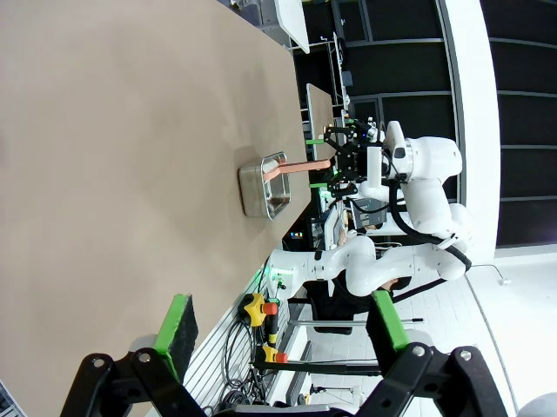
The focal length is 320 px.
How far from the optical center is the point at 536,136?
11.149 feet

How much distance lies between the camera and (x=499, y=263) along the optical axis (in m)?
3.716

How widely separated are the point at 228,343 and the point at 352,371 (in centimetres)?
35.1

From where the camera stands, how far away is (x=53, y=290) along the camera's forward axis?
8.95 inches

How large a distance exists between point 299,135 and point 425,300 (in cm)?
315.0

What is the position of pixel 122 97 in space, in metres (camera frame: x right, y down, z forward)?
(-0.181, -0.136, 0.322)

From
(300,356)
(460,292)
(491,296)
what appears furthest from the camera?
(460,292)

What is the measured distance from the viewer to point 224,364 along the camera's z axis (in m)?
0.792

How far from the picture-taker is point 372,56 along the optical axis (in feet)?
13.502

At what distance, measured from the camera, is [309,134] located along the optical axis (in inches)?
84.56

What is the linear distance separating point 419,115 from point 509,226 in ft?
7.169

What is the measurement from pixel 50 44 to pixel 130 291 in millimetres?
279

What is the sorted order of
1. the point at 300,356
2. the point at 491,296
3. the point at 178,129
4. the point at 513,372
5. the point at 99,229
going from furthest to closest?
the point at 491,296 → the point at 513,372 → the point at 300,356 → the point at 178,129 → the point at 99,229

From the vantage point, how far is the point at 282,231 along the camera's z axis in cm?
87.5

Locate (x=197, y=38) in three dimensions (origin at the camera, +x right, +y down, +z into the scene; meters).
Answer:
(-0.139, -0.303, 0.477)

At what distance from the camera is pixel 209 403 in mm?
698

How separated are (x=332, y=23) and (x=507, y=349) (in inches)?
192.95

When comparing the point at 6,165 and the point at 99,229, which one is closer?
the point at 6,165

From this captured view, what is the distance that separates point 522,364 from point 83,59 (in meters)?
3.300

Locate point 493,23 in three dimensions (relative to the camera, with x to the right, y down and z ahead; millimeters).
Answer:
(3083, -2734, 3158)

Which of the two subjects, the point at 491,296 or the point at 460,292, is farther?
the point at 460,292

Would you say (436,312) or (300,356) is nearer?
(300,356)

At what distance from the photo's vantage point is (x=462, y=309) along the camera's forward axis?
3.047 m
